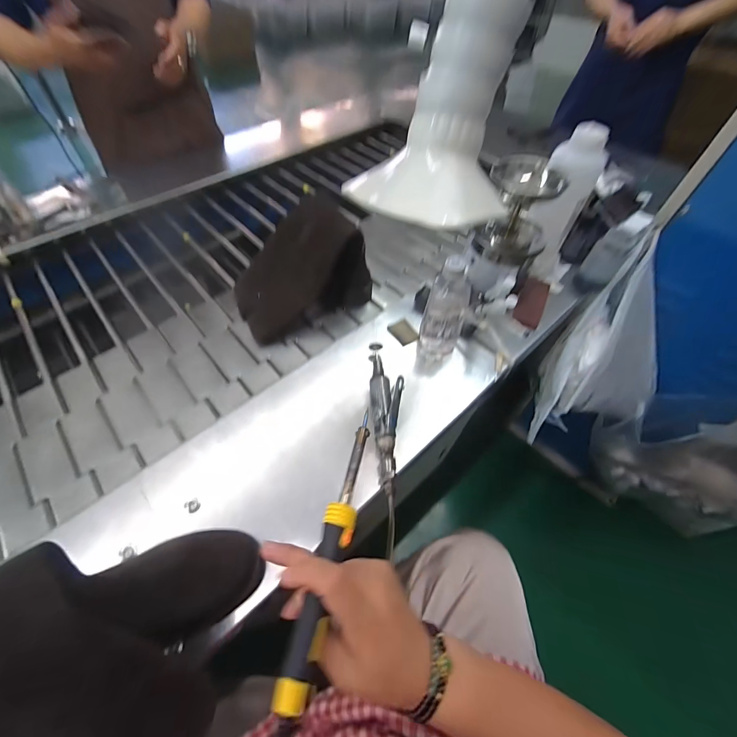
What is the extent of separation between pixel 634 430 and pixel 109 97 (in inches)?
58.51

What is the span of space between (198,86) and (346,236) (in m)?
0.974

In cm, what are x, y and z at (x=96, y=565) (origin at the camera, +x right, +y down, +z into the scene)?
(-34.2, 24.5, 43.7)

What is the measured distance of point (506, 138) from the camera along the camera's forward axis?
127.1cm

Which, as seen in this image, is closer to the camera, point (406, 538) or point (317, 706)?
point (317, 706)

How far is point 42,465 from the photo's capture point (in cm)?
55.1

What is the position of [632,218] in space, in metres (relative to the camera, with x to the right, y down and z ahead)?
(0.694, -0.398, 0.913)

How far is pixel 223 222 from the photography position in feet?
3.431

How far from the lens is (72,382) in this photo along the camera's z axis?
645 millimetres

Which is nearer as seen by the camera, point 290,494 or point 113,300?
point 290,494

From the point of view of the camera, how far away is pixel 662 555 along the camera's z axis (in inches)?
44.63

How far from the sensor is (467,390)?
27.24 inches

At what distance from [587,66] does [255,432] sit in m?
1.888

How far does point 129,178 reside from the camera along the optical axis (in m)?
1.000

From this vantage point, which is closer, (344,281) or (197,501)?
(197,501)

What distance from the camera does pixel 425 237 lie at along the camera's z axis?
89.2cm

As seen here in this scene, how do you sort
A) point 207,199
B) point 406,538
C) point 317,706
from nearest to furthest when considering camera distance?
1. point 317,706
2. point 207,199
3. point 406,538

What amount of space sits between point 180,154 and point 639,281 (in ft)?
4.325

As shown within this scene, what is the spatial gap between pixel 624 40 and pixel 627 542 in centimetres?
165.9

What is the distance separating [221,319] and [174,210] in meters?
0.482

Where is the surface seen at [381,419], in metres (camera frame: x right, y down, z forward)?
(0.019, 0.075, 0.521)

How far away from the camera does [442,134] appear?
1.069 feet

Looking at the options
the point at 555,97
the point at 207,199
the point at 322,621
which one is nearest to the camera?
the point at 322,621
